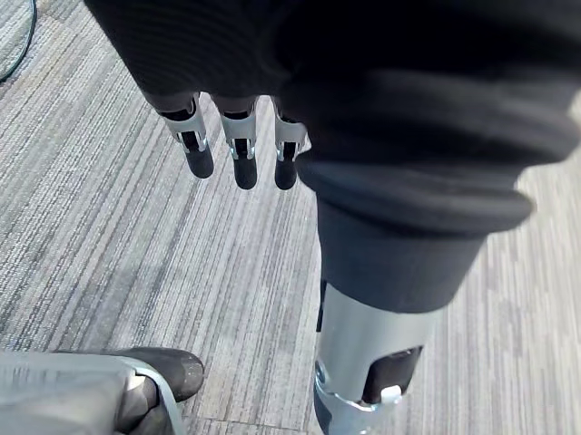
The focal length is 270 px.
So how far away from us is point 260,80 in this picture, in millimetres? Roughly 67 mm from the viewpoint.
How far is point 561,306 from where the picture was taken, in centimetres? It's 95.7 cm away.
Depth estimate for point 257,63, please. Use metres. Maybe 0.063 m.
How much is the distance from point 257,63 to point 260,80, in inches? I'd say 0.2 in.
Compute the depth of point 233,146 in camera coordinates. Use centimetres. I'd estimate 16.6 cm.
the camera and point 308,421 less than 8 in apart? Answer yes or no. no
